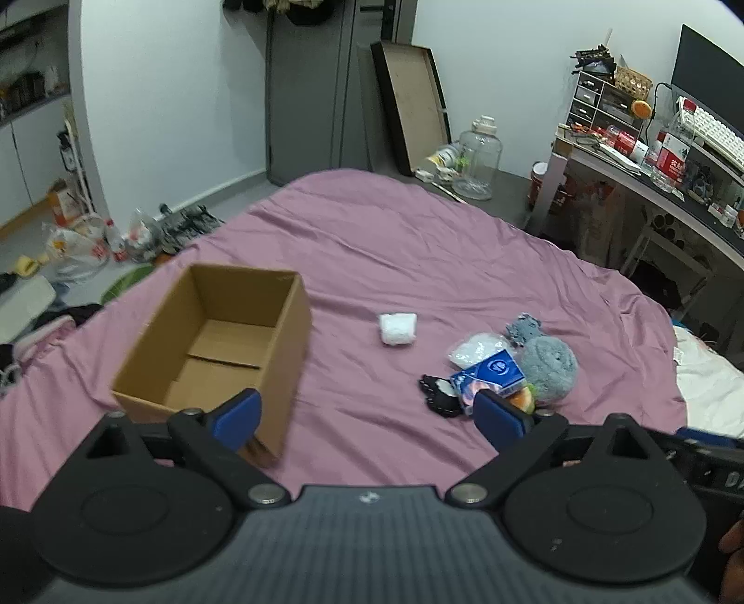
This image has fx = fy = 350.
Looking at the white crumpled wad, how wide is it?

0.045 m

Which has the larger depth value, the wrinkled mauve bedsheet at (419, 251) or the square-cornered corrugated cardboard box?

the wrinkled mauve bedsheet

